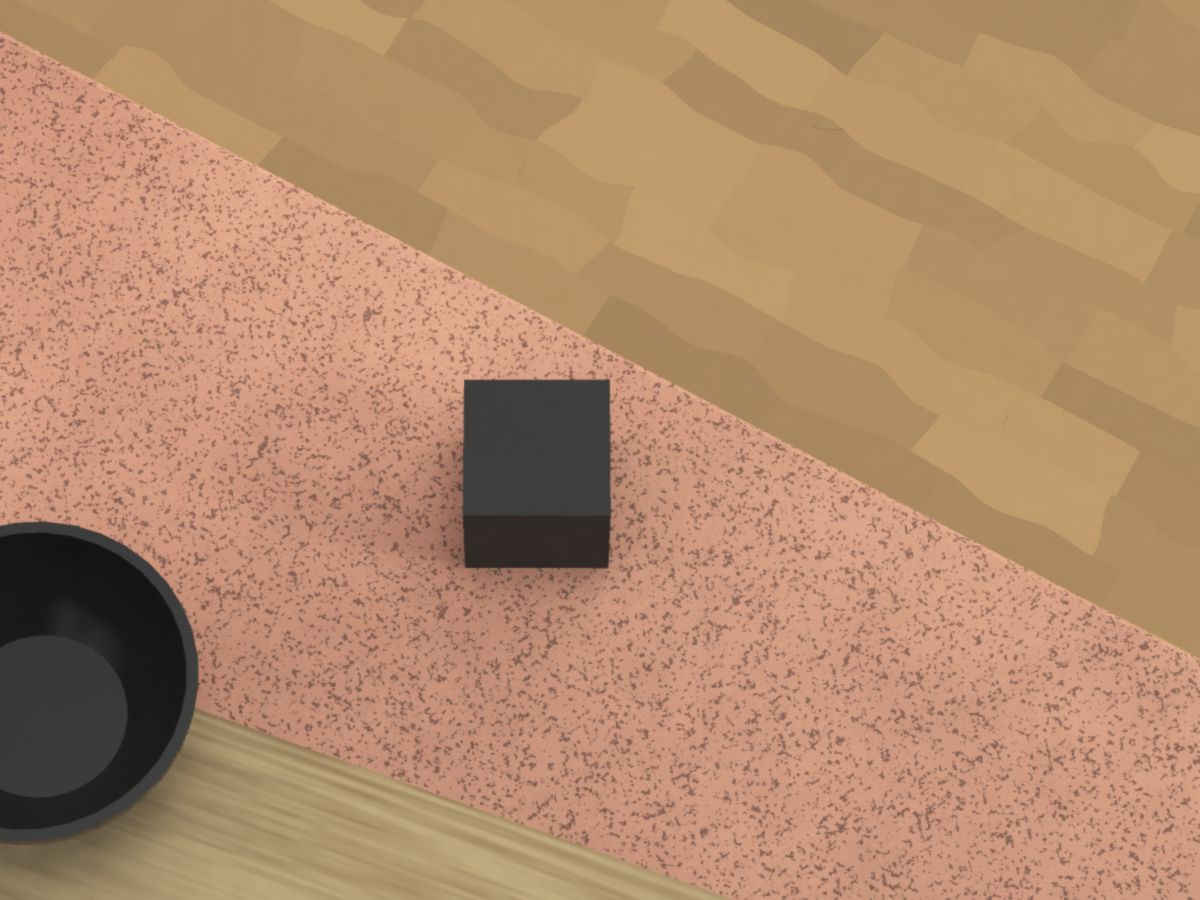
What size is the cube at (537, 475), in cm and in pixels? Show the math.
True size ~ 5.1 cm
Opposite edges: (537, 380), (537, 567)
Size in the image = 567 - 380 = 187 px
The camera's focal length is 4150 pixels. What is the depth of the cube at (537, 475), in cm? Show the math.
Depth = focal length * true size / size in the image = 4150 * 5.1 / 187 = 113.2 cm
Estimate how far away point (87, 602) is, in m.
1.068
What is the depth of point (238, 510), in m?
1.091
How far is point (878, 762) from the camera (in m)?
1.067
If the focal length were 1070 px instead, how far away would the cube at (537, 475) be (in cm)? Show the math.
Depth = focal length * true size / size in the image = 1070 * 5.1 / 187 = 29.2 cm
